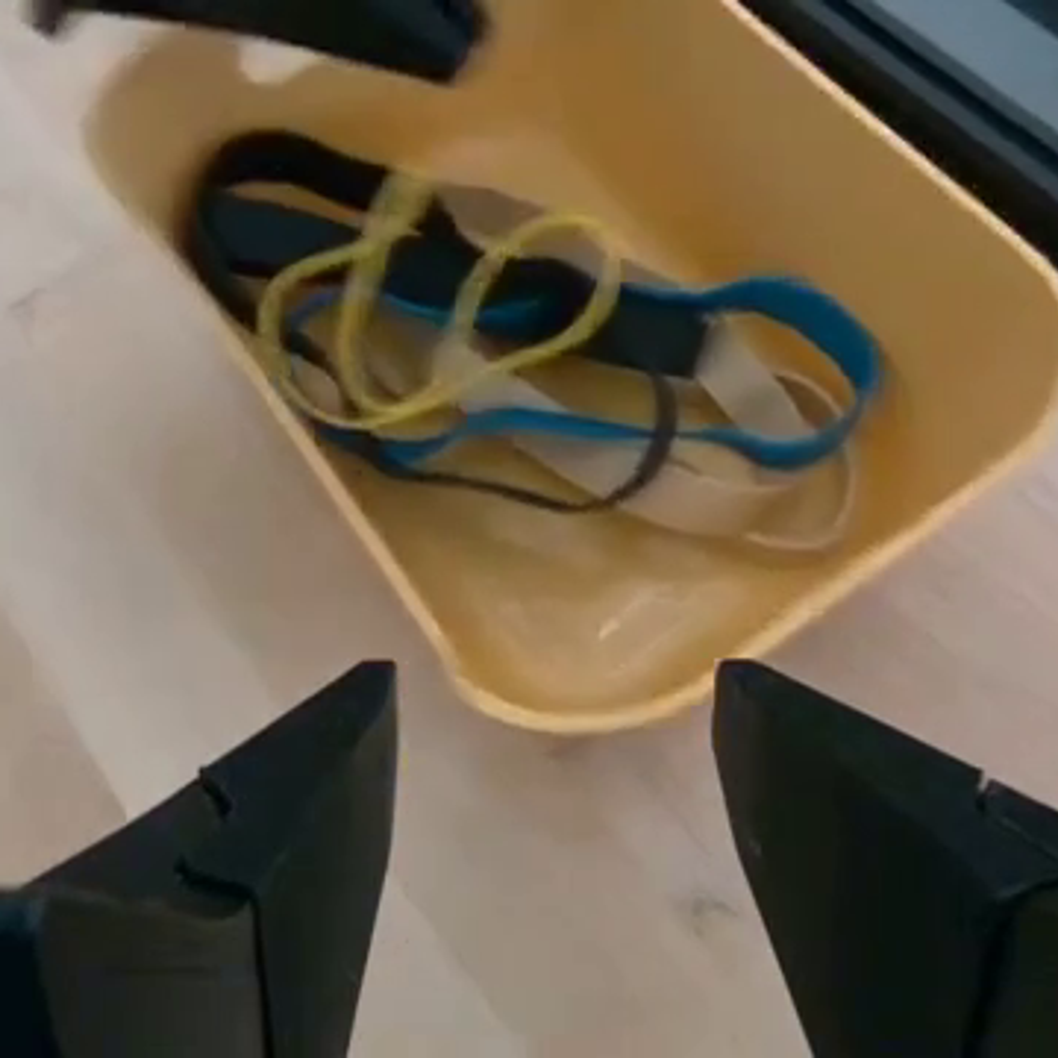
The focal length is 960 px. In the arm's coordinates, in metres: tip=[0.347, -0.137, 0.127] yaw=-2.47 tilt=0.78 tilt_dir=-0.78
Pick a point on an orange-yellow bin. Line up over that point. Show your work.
Orange-yellow bin: at (927, 442)
Going straight down, the gripper lands at: (566, 833)
Error right in the image ≈ 0.086 m
Error up in the image ≈ 0.081 m
Image right, in the arm's axes = (cos(yaw), sin(yaw)) = (cos(-2.47), sin(-2.47)) = (-0.783, -0.622)
Image up, in the arm's axes = (-sin(yaw), cos(yaw)) = (0.622, -0.783)
Move = error right × image right + error up × image up = 0.086 × (-0.783, -0.622) + 0.081 × (0.622, -0.783) = (-0.017, -0.117) m
Goal = tip + move = (0.347, -0.137) + (-0.017, -0.117) = (0.330, -0.254) m
Length of the move = √((-0.017)² + (-0.117)²) = 0.118 m
Lined up before the move (within 0.02 m)? 0.118 ≥ 0.02, so no
